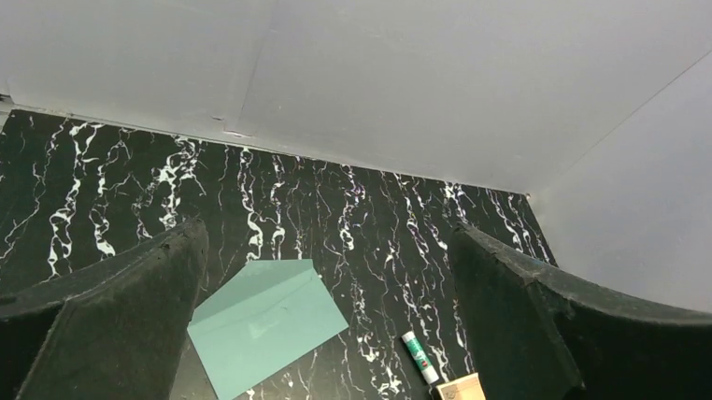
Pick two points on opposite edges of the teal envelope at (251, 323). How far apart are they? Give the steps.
True size ≈ 21.4 cm
Edge pixels: (199, 356), (321, 280)
Size in pixels = √((321 - 199)² + (356 - 280)²) = 144 px
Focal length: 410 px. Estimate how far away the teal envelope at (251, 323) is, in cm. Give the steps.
Distance = focal length × true size / size in pixels = 410 × 21.4 / 144 = 60.9 cm
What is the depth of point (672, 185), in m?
0.777
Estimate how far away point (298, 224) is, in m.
0.719
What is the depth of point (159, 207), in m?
0.636
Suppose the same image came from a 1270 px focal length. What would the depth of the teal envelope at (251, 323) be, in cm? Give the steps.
Distance = focal length × true size / size in pixels = 1270 × 21.4 / 144 = 188.7 cm
